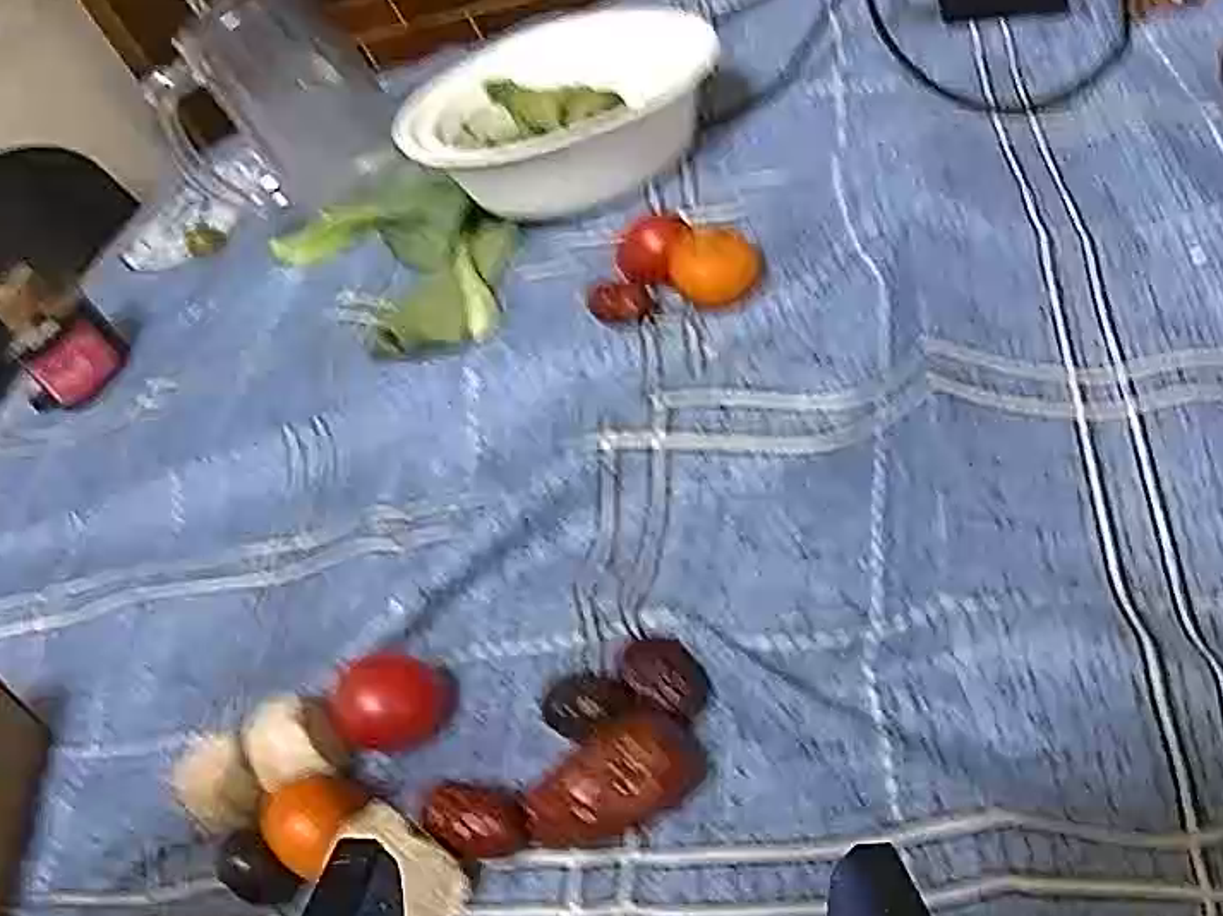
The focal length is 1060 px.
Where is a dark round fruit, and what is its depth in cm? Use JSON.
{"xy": [657, 673], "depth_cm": 27.0}
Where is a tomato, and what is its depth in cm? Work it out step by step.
Location: (390, 704)
Edges: (330, 701), (451, 701)
Size in the image = 451 - 330 = 121 px
Real size ≈ 3.6 cm
Depth = focal length · real size / size in the image = 1060 · 3.6 / 121 = 31.5 cm
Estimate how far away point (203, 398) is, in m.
0.506
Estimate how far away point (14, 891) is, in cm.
34.0
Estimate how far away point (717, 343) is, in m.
0.363
